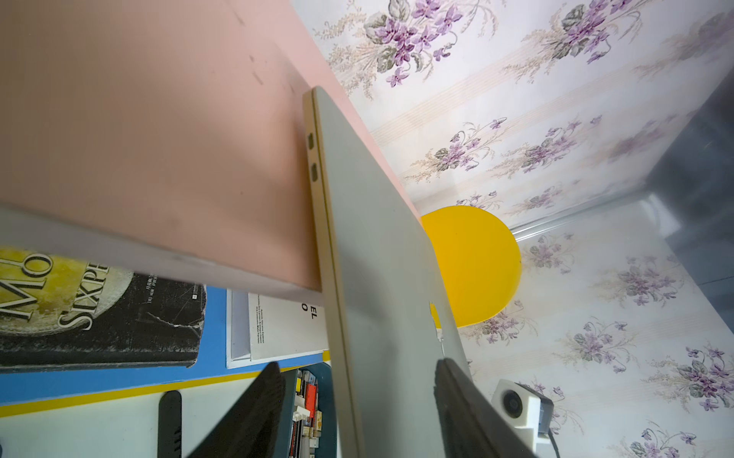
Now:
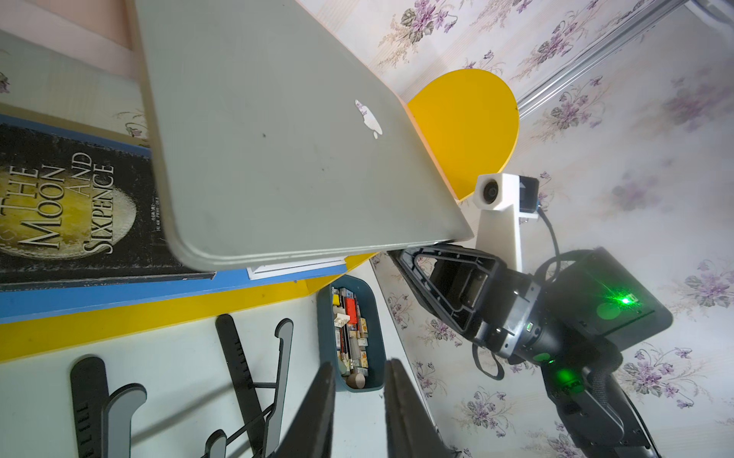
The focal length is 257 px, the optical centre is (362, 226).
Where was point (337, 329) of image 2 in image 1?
[293, 424]
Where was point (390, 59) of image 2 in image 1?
[416, 176]
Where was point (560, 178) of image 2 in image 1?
[531, 311]
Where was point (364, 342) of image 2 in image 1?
[315, 443]
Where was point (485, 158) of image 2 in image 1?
[486, 297]
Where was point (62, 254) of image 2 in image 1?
[30, 328]
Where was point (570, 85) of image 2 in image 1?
[548, 232]
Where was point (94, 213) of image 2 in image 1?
[86, 275]
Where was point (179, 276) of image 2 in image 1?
[154, 364]
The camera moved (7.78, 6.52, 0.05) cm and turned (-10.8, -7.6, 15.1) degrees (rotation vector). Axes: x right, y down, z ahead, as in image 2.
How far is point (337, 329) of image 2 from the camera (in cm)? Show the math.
Match in image 1: (293, 424)
Lens distortion: small, but non-square pixels can throw off triangulation
Depth by eye: about 60.6 cm
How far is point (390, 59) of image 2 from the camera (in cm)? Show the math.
Match in image 1: (416, 176)
Lens distortion: small, but non-square pixels can throw off triangulation
Depth by eye: about 45.3 cm
